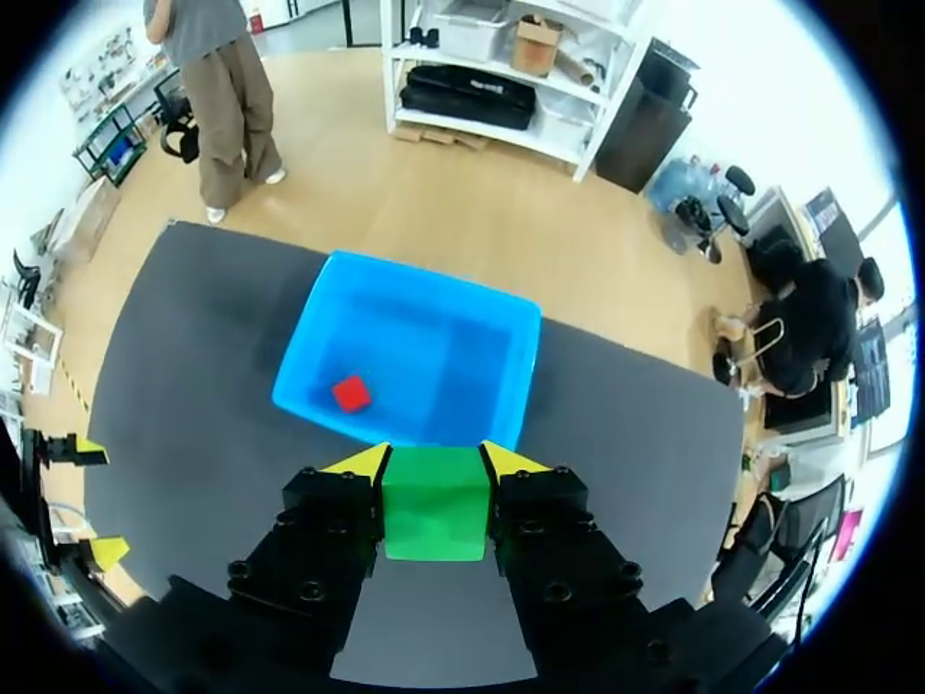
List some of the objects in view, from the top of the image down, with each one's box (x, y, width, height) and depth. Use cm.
1. black case: [400, 65, 136, 65]; 120.2 cm
2. white storage box: [535, 87, 60, 63]; 114.1 cm
3. blue plastic bin: [272, 252, 269, 198]; 34.1 cm
4. red cube: [332, 376, 39, 38]; 29.3 cm

